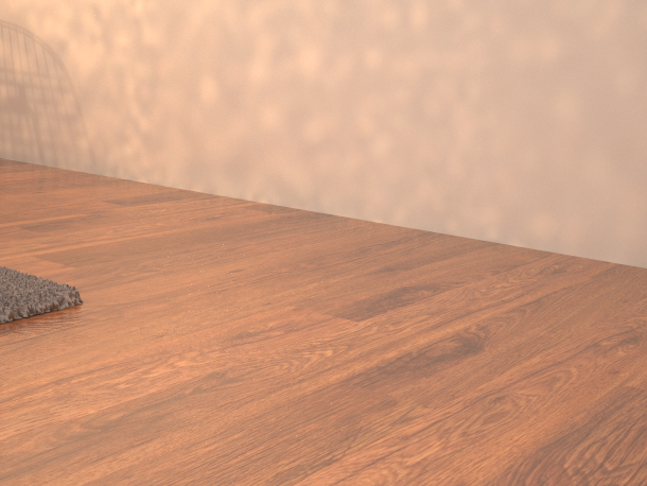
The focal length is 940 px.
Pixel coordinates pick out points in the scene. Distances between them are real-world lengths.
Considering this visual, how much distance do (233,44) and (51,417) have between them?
1518mm

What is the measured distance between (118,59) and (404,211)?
0.94 m

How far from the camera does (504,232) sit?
192 centimetres

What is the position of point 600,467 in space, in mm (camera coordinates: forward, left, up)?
(853, -258, -208)

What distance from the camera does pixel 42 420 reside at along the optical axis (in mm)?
897

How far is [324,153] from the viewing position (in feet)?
7.12

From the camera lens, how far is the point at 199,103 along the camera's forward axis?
93.4 inches

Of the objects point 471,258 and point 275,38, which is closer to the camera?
point 471,258

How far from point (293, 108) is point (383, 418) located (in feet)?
4.44

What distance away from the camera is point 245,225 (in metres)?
1.99

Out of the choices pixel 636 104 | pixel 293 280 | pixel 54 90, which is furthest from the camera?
pixel 54 90

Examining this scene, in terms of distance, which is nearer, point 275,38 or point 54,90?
point 275,38

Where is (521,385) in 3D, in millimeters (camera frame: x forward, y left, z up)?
(1069, -228, -164)

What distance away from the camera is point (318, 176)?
2186mm

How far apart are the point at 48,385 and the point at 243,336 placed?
29 centimetres

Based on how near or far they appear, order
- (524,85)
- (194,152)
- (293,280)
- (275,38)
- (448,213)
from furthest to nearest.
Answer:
(194,152), (275,38), (448,213), (524,85), (293,280)

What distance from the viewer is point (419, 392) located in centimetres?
103

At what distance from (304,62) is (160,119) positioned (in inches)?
19.1

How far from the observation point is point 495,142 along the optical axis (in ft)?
6.28

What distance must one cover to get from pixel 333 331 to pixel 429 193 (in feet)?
2.72

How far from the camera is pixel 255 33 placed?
2.24 meters

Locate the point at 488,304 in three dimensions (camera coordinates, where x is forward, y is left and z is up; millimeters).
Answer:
(1436, -253, -94)

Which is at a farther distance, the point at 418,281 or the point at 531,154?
the point at 531,154
